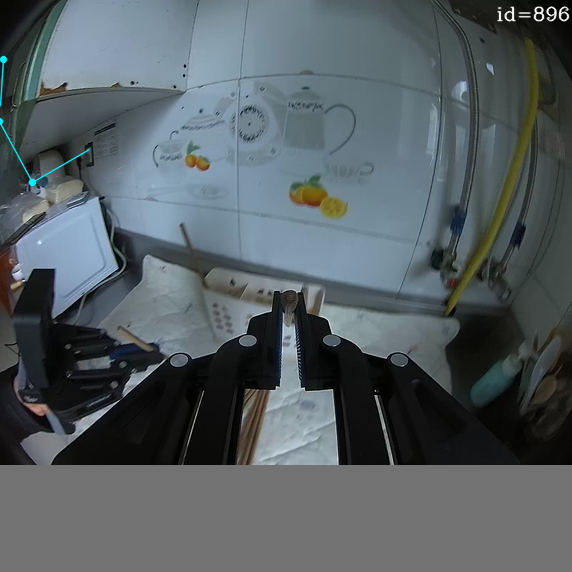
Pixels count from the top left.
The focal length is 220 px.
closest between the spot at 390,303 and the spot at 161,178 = The spot at 390,303
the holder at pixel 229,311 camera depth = 32.9 cm
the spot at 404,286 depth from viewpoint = 36.5 cm
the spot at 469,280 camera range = 30.7 cm
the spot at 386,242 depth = 34.4 cm
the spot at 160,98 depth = 33.3 cm
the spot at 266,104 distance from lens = 30.3 cm
